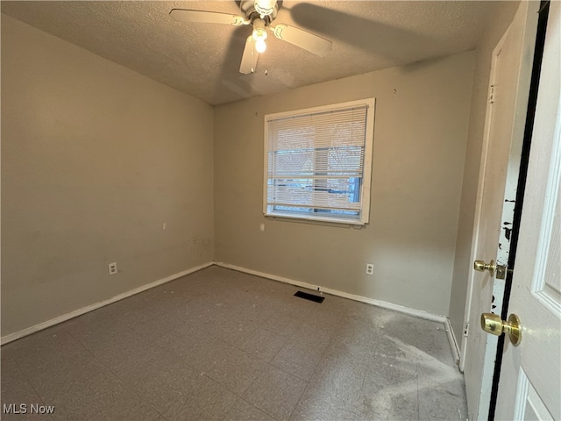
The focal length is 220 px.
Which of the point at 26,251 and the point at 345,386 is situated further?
the point at 26,251

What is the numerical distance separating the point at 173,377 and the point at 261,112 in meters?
2.76

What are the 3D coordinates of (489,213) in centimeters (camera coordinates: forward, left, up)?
(109, -103, -2)

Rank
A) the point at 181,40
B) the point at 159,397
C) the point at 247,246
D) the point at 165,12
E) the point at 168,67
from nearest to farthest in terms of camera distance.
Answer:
the point at 159,397
the point at 165,12
the point at 181,40
the point at 168,67
the point at 247,246

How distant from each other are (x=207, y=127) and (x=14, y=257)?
2.34m

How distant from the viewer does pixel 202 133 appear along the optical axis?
310 centimetres

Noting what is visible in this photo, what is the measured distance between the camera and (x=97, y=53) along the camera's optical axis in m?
2.01

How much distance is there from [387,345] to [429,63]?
7.98ft

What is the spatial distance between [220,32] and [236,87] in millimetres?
940

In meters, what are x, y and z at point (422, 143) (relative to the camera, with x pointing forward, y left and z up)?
(2.04, -1.31, 0.62)

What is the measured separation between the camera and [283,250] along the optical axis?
2.86 m

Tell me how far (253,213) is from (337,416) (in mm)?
2225

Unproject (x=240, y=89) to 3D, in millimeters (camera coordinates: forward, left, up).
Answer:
(2676, 482, 1457)

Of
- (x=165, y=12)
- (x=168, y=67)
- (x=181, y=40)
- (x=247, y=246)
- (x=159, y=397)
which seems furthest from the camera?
(x=247, y=246)

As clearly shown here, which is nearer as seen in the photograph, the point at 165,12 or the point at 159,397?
the point at 159,397

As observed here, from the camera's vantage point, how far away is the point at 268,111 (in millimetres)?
2787

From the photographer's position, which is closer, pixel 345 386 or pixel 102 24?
pixel 345 386

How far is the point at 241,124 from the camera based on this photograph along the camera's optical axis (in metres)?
3.00

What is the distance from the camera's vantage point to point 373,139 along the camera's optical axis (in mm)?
2238

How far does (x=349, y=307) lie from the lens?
90.7 inches

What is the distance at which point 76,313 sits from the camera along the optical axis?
6.69ft

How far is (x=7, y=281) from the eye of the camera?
1.67 meters

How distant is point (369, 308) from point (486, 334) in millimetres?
1442
